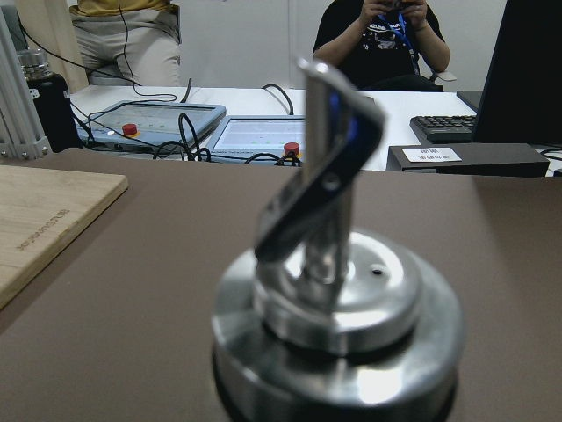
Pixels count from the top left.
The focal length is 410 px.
camera-to-surface at (158,294) minus camera-to-surface at (336,405)? Roughly is fine.
15 cm

nearer the camera? the surface at (405,180) or the surface at (64,361)
the surface at (64,361)

Estimate the distance between the camera and the surface at (221,294). Roughly is fine.
24 cm

Say which is nearer to the lens: the surface at (119,179) or the surface at (276,212).
the surface at (276,212)

